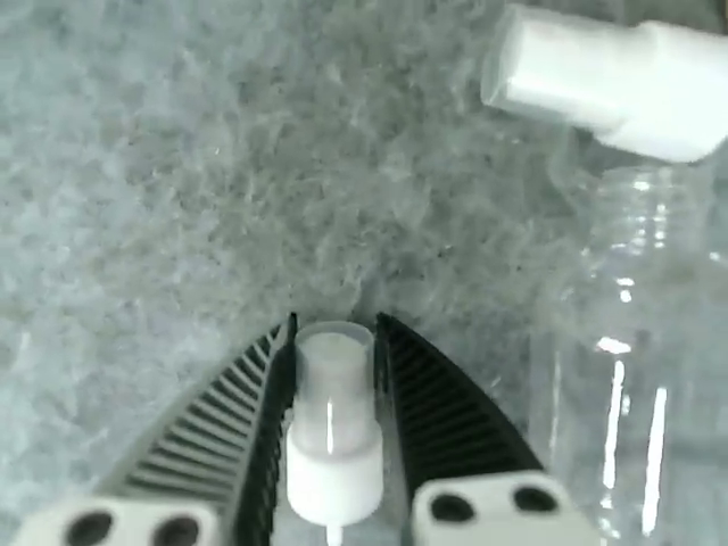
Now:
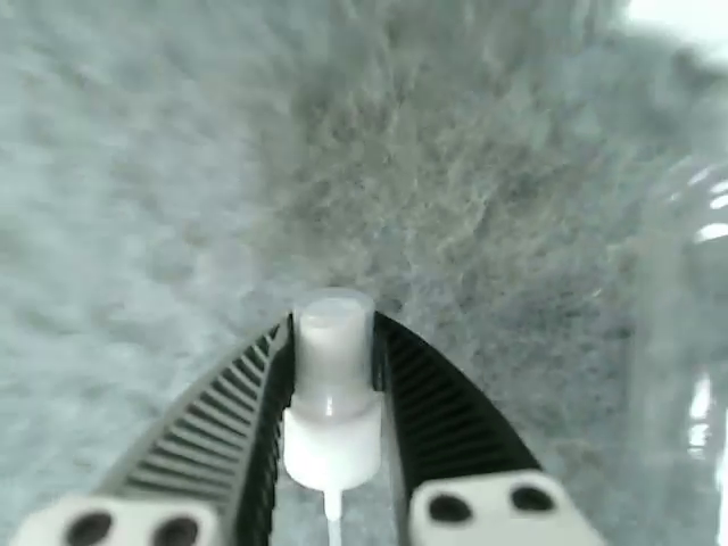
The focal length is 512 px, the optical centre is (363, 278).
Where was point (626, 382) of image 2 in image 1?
hidden
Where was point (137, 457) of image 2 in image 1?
on the gripper
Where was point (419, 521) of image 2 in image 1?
on the gripper
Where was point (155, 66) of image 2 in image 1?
out of view
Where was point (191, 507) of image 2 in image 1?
on the gripper
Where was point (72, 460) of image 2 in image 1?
out of view
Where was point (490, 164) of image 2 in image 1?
[374, 245]
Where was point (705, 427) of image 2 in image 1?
[617, 522]
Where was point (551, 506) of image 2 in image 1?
on the gripper
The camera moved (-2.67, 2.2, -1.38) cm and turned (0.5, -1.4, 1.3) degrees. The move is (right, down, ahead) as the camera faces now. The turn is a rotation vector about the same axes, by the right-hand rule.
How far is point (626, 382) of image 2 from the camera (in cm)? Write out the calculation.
Same point in image 1: hidden, so can't triangulate
Depth by eye ≈ 14.7 cm
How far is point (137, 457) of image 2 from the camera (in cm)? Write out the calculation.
Same point in image 1: it moves with the camera, so can't triangulate
Depth by eye ≈ 8.7 cm
